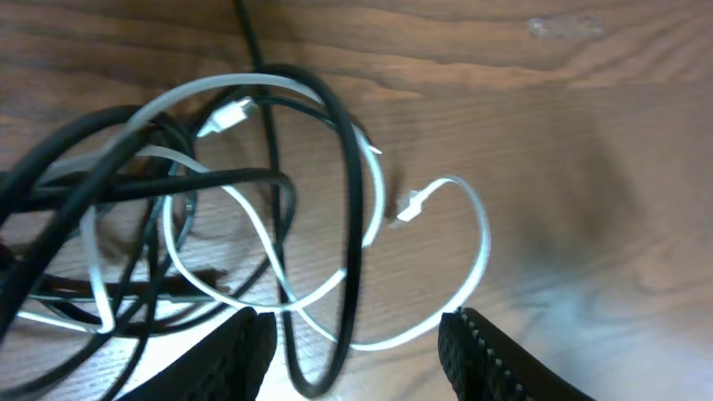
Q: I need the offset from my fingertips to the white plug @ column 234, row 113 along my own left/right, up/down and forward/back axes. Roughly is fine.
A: left by 6cm, up by 3cm, forward by 10cm
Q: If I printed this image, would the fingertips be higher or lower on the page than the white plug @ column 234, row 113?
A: lower
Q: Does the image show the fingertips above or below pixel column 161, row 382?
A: above
